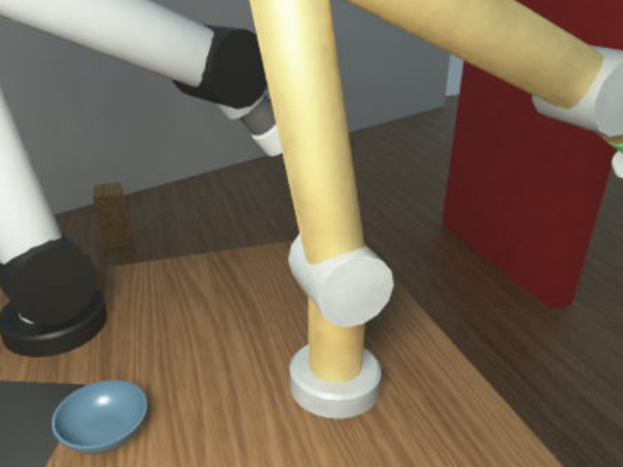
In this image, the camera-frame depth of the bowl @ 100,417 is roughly 0.58 m.
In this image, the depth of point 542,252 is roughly 2.25 m.
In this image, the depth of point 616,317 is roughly 2.21 m.
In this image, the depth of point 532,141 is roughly 2.23 m.
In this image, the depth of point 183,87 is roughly 0.84 m.
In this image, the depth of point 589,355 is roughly 2.00 m.
